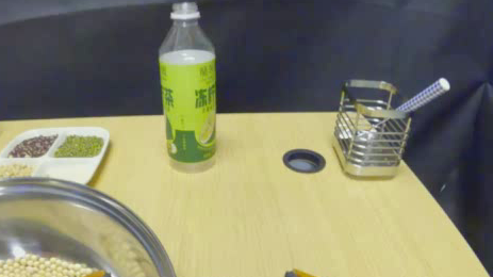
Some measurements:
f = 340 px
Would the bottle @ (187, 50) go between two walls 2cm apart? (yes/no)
no

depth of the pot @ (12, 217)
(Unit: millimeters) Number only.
260

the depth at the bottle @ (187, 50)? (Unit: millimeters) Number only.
338

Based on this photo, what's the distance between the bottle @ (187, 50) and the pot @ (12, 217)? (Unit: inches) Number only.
9.8

